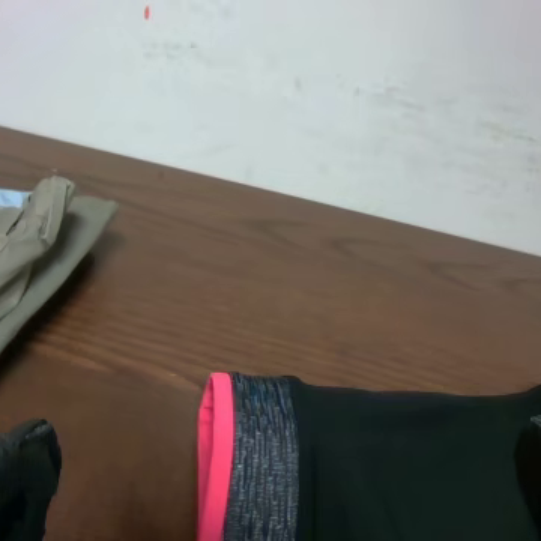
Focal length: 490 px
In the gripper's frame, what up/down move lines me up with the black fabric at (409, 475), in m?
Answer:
down by 0.158m
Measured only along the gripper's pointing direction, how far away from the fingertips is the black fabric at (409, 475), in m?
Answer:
0.131m
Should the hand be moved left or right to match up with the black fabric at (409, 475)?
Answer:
right
